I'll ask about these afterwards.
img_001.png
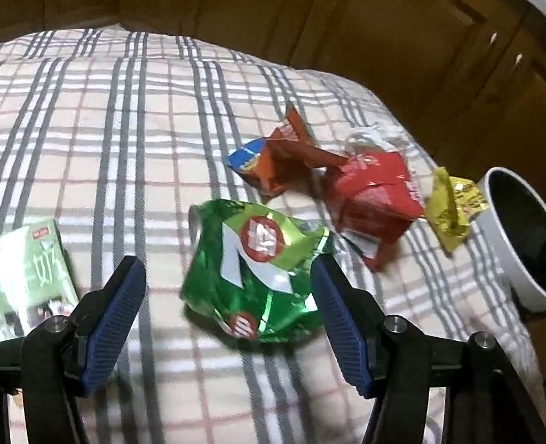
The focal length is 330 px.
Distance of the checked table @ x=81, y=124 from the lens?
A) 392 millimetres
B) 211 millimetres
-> B) 211 millimetres
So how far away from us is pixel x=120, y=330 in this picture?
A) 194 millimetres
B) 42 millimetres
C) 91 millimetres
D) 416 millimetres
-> C) 91 millimetres
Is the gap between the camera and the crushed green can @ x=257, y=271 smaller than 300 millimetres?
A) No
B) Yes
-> B) Yes
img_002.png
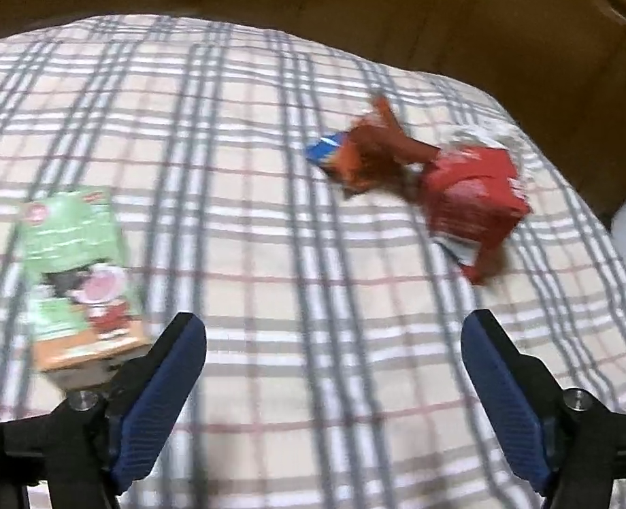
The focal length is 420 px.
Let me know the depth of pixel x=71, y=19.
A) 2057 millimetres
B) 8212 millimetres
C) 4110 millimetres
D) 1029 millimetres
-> D) 1029 millimetres
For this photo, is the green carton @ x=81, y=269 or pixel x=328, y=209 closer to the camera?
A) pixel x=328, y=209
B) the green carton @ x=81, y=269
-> B) the green carton @ x=81, y=269
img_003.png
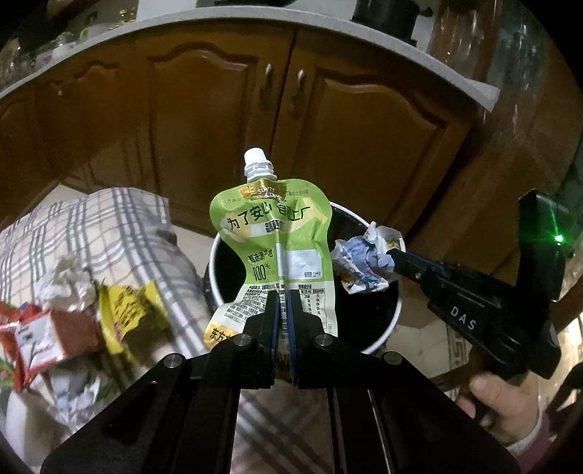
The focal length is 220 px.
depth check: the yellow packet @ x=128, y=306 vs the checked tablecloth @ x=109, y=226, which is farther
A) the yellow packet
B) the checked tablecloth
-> B) the checked tablecloth
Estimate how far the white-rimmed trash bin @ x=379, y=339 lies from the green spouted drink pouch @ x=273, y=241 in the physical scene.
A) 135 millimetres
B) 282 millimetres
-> A) 135 millimetres
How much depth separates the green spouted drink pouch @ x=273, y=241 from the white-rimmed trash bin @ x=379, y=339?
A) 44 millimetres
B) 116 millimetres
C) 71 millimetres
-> A) 44 millimetres
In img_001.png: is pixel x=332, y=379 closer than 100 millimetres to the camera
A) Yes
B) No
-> B) No
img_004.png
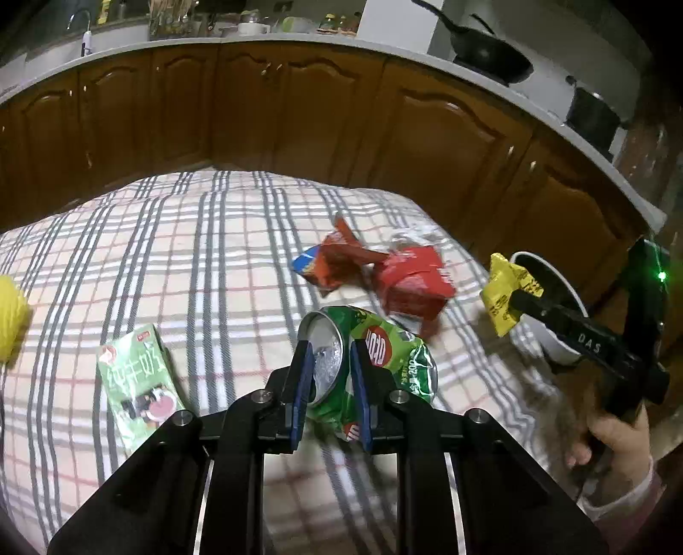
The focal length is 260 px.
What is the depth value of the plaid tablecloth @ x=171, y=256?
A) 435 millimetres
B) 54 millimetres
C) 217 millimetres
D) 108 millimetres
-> C) 217 millimetres
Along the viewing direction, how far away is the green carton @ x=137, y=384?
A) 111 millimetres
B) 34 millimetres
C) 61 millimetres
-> A) 111 millimetres
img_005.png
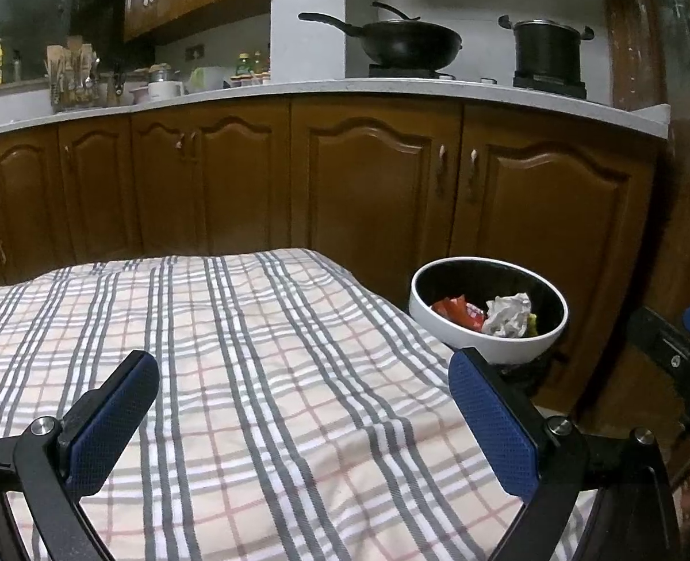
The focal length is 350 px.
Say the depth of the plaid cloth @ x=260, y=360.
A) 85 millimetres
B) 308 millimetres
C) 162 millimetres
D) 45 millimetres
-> B) 308 millimetres
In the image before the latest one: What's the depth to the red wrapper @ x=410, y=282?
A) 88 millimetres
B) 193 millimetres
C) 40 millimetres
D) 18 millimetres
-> B) 193 millimetres
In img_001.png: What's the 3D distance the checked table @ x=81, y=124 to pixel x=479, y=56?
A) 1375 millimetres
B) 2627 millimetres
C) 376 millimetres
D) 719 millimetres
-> D) 719 millimetres
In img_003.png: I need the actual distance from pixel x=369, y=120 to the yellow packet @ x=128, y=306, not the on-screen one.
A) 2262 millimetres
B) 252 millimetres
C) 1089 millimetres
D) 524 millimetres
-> D) 524 millimetres
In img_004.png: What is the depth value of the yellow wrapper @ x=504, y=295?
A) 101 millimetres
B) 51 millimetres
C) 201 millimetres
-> C) 201 millimetres
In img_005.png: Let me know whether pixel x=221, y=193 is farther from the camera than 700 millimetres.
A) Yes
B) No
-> A) Yes
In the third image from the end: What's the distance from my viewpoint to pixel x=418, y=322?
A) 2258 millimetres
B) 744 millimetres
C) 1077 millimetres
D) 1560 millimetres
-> B) 744 millimetres
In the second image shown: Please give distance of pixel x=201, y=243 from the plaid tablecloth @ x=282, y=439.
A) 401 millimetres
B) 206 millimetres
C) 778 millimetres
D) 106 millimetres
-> D) 106 millimetres
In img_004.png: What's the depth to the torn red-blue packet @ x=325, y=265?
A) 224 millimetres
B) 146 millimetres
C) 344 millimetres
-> A) 224 millimetres
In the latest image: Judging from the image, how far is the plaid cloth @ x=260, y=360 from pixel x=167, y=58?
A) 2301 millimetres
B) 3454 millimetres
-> A) 2301 millimetres
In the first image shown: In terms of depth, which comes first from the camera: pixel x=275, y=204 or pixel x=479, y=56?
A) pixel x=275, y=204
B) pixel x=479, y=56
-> A) pixel x=275, y=204
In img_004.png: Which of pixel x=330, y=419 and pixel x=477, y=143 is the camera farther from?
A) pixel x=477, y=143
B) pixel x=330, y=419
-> A) pixel x=477, y=143
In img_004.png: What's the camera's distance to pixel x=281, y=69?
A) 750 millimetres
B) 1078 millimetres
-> A) 750 millimetres
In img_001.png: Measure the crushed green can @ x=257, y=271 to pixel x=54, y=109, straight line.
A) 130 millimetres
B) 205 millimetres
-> B) 205 millimetres
